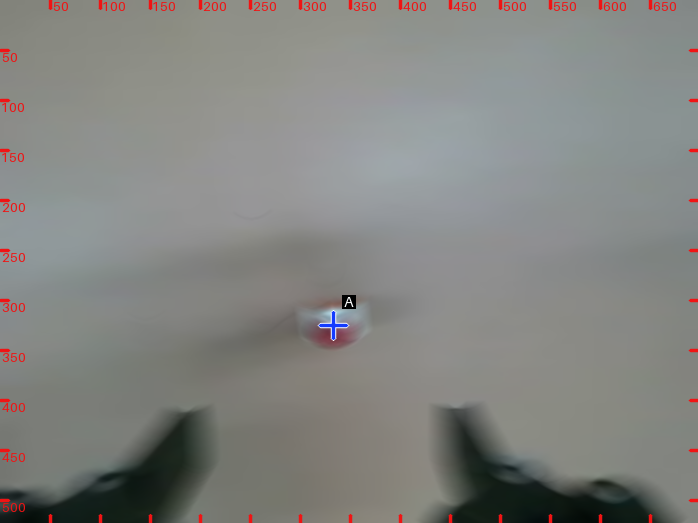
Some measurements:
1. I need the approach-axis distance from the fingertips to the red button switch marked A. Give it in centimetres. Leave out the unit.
21.7
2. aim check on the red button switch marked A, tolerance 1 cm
No
